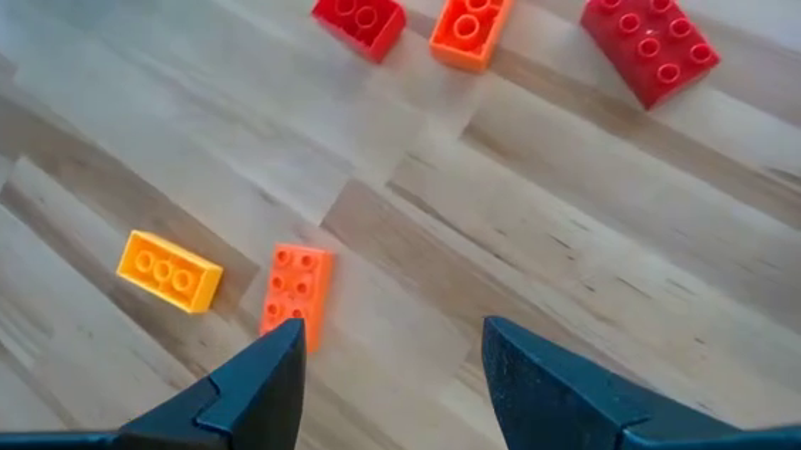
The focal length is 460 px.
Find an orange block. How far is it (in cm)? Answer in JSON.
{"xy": [158, 264], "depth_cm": 29.9}
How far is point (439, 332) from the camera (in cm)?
27.2
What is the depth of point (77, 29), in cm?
35.6
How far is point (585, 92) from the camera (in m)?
0.26
